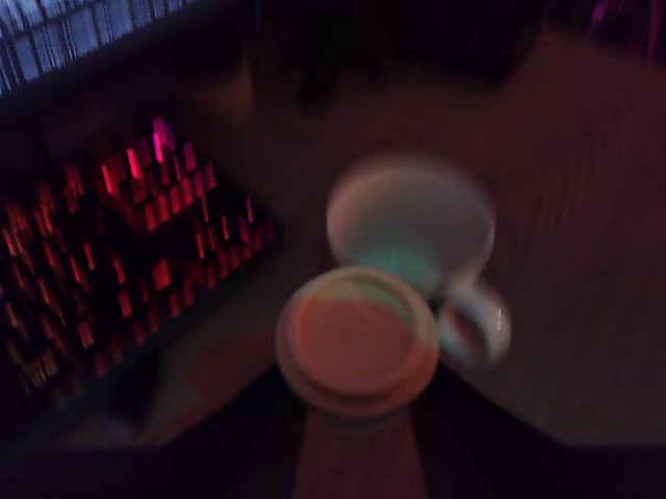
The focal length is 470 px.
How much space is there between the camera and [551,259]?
1.069 ft

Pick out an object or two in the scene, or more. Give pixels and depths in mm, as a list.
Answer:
- cup (411, 224): 269 mm
- round coffee capsule (356, 337): 90 mm

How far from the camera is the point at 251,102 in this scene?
42.3cm

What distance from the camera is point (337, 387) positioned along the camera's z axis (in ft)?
0.275

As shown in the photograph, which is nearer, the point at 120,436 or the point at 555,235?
the point at 120,436

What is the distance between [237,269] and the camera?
301 mm

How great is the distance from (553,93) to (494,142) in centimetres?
9.6

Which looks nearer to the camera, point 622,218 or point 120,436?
point 120,436

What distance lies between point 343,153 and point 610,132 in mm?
228

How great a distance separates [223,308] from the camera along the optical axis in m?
0.301

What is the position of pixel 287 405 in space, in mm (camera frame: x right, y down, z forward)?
(-9, 34, 102)

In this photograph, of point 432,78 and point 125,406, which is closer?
point 125,406

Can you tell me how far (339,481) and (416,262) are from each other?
0.125 metres

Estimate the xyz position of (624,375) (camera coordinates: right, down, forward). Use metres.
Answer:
(0.171, 0.074, 0.278)

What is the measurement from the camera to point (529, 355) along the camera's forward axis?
28.6cm

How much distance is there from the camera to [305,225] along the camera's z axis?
0.342m

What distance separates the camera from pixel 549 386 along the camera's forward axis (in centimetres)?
27.5

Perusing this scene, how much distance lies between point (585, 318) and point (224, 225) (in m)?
0.238
